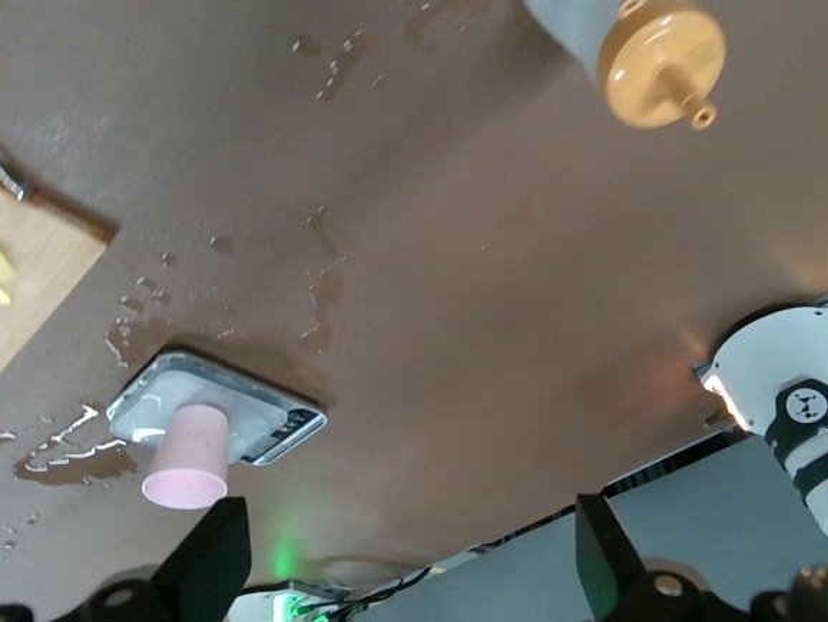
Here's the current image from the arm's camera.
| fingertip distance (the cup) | 17.2 in. |
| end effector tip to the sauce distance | 8.9 in. |
